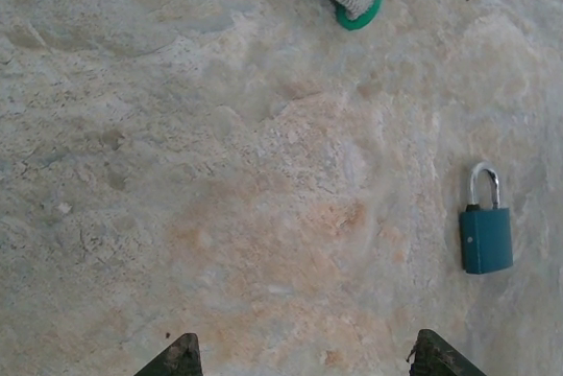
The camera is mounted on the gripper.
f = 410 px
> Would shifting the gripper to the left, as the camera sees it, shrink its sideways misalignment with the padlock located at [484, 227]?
no
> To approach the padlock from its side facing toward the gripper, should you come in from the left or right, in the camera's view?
left
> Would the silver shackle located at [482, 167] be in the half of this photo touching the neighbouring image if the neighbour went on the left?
no
